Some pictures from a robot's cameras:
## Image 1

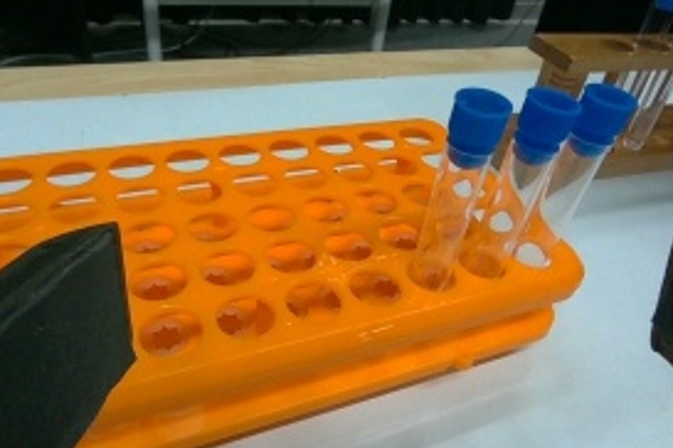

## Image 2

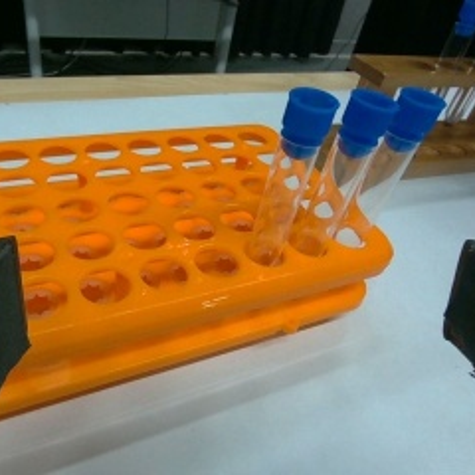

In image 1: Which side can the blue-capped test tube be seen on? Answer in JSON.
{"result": "right"}
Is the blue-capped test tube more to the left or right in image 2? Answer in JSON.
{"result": "right"}
